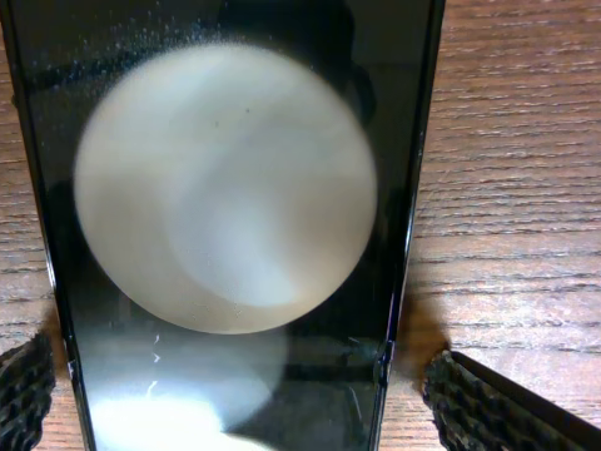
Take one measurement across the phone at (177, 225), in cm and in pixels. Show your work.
Real size: about 7.8 cm
Endpoints: (41, 225), (411, 225)
Size in pixels = 411 - 41 = 370 px
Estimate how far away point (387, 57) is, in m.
0.07
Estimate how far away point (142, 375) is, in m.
0.10
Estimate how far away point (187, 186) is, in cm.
8.2
